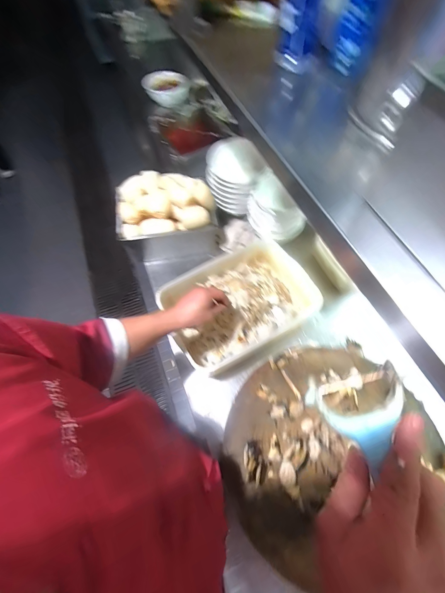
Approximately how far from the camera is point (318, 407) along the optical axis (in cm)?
19.6

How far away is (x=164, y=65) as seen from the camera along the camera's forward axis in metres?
1.390

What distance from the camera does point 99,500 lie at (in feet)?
0.774

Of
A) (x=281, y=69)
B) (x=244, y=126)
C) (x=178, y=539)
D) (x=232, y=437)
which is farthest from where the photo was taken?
(x=244, y=126)

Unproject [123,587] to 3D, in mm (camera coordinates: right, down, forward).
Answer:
(-73, 217, 206)

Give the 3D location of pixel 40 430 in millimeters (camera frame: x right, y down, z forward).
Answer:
(-146, 108, 227)

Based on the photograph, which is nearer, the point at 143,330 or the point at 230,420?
the point at 143,330

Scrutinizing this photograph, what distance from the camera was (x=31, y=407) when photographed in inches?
9.27

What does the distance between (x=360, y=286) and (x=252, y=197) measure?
442 mm

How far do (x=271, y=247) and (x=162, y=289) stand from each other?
0.338m

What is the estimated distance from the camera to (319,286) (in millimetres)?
1020

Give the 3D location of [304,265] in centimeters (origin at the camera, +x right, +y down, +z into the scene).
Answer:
(31.4, -11.8, 106.7)

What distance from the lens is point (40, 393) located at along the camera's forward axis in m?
0.254

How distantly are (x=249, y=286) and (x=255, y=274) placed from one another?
0.218 ft

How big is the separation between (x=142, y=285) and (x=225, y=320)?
4.247 feet

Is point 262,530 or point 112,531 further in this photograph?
point 262,530

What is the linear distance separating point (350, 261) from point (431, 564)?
1.890 ft

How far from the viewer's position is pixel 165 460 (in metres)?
0.356

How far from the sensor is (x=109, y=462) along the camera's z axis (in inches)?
10.54

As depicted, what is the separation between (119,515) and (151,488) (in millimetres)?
61

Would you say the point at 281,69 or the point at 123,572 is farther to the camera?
the point at 281,69

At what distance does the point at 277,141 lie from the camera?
0.609m

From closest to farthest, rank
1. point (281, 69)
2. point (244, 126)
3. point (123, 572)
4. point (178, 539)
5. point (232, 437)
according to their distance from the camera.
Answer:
point (123, 572), point (178, 539), point (281, 69), point (232, 437), point (244, 126)
